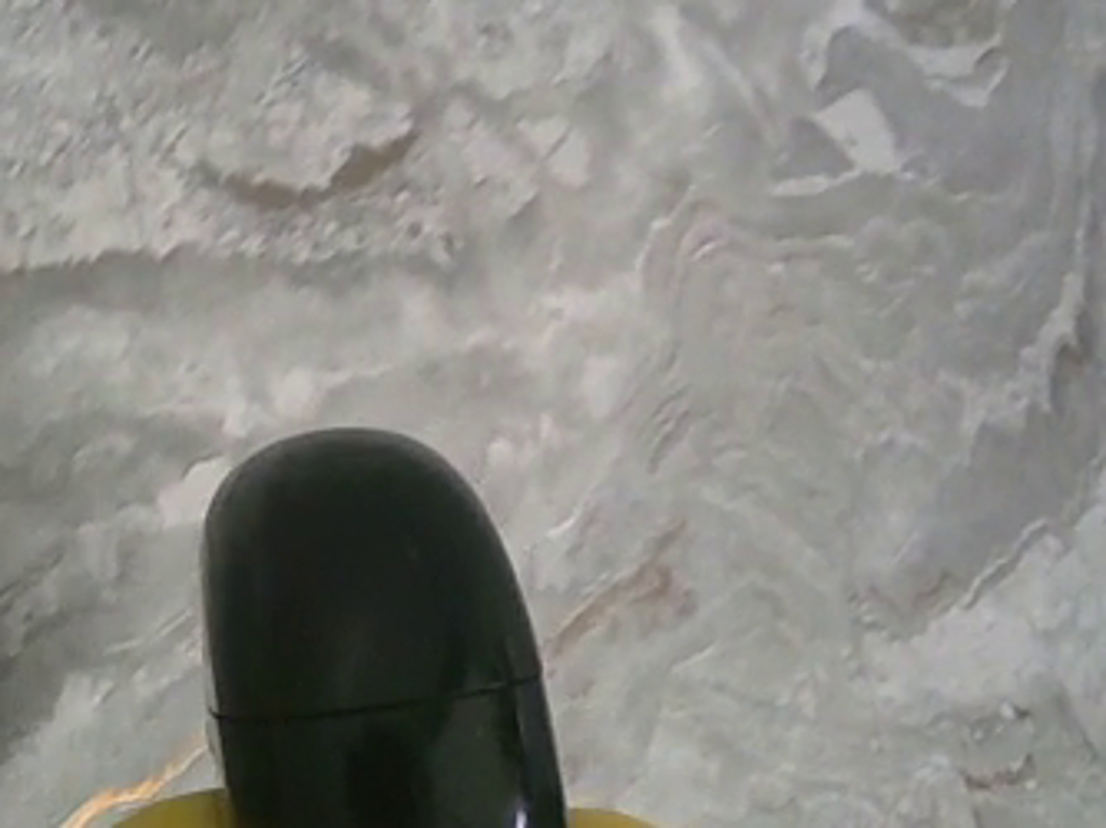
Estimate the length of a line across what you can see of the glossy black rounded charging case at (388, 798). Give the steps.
Physical size ≈ 1.9 cm
Endpoints: (230, 819), (558, 777)
Size in the image = √((558 − 230)² + (819 − 777)²) = 331 px
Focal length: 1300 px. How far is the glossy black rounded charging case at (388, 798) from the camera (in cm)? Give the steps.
Distance = focal length × physical size / size in the image = 1300 × 1.9 / 331 = 7.5 cm
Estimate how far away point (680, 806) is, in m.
0.197
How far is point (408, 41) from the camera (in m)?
0.189
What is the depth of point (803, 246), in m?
0.258
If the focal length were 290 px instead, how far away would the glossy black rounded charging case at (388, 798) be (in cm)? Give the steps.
Distance = focal length × physical size / size in the image = 290 × 1.9 / 331 = 1.7 cm
